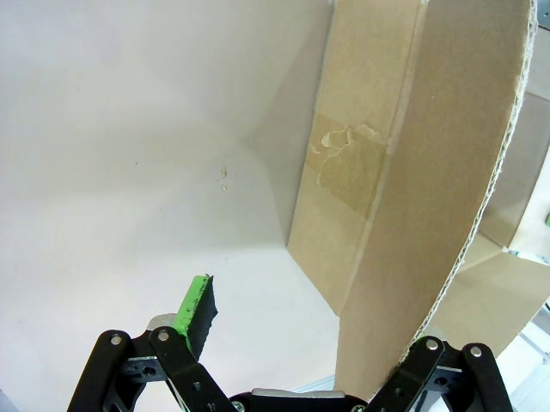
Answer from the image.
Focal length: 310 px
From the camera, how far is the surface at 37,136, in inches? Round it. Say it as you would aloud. seven inches
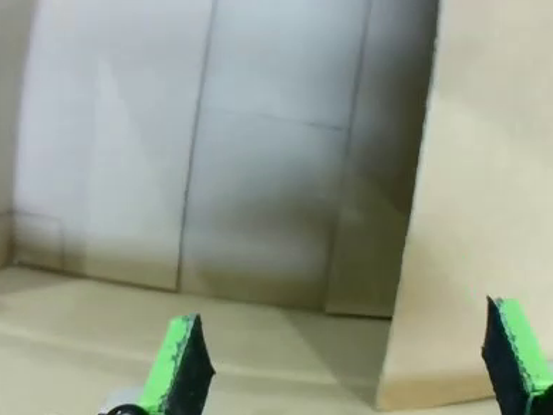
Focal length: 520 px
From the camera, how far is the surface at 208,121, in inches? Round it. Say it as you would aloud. thirteen inches
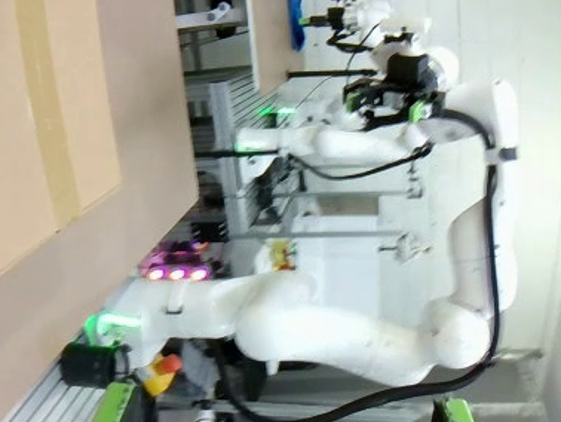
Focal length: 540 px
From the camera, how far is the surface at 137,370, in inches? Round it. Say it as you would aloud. forty-one inches
